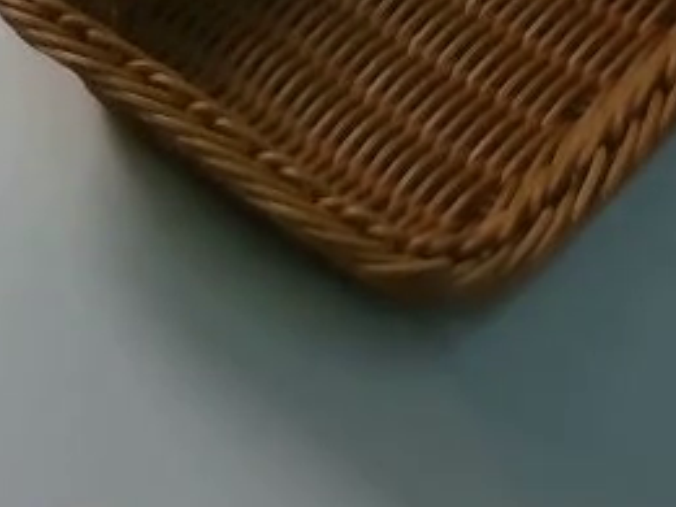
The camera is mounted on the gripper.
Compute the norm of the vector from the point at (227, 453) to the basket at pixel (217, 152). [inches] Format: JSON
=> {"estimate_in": 3.3}
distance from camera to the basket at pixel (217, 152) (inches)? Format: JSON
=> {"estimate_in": 16.0}
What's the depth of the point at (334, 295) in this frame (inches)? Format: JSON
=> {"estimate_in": 18.0}
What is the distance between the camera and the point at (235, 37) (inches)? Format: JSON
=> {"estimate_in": 19.7}
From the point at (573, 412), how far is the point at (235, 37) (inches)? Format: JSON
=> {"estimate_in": 6.2}
